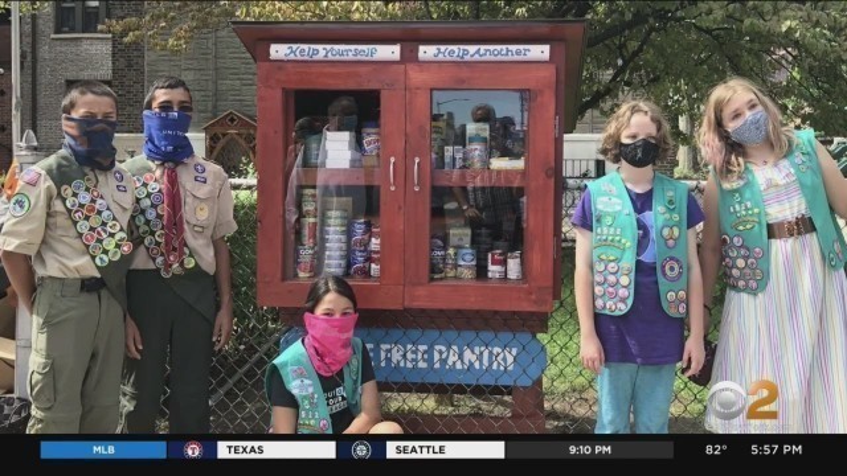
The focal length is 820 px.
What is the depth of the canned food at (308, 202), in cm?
377.9
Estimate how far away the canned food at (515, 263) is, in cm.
368.4
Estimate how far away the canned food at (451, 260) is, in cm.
371.9
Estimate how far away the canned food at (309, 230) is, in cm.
378.1
